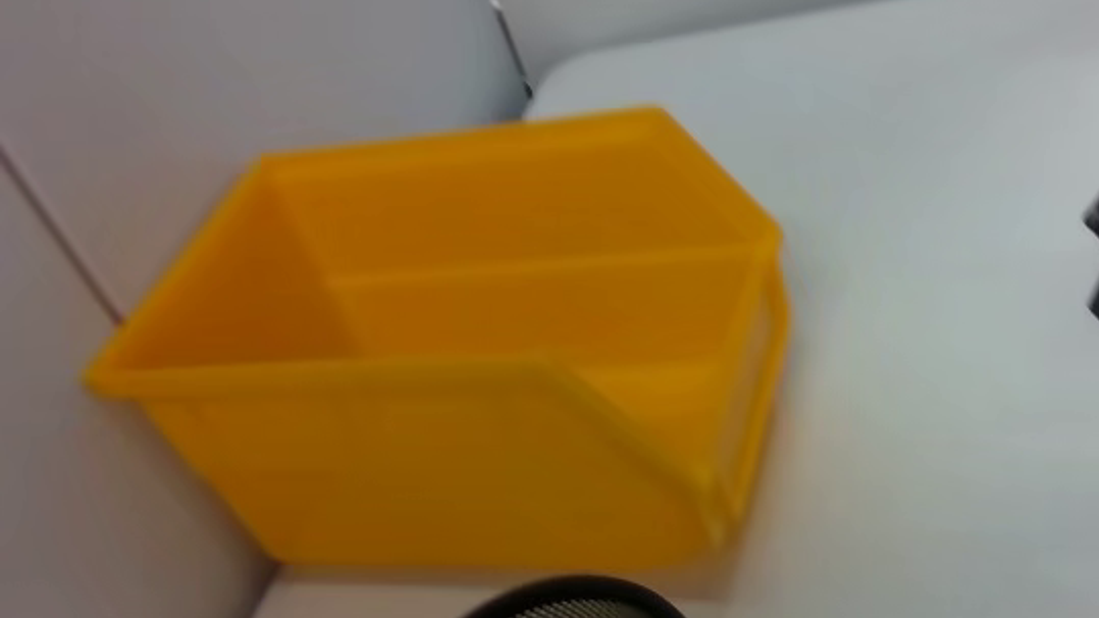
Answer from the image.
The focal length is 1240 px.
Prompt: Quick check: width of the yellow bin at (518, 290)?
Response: 17.1 centimetres.

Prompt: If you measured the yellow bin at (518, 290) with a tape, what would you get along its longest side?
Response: 24.0 centimetres.

